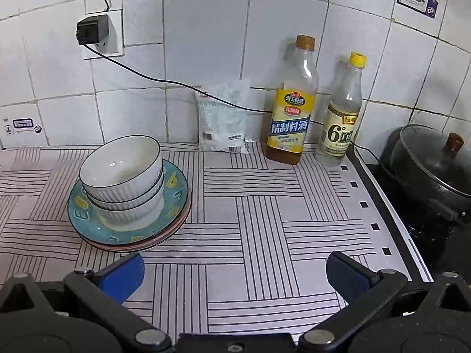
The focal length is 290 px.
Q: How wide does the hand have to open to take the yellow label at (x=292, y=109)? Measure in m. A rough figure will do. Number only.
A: 0.07
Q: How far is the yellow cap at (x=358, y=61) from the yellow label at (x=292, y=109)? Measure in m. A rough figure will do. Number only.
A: 0.16
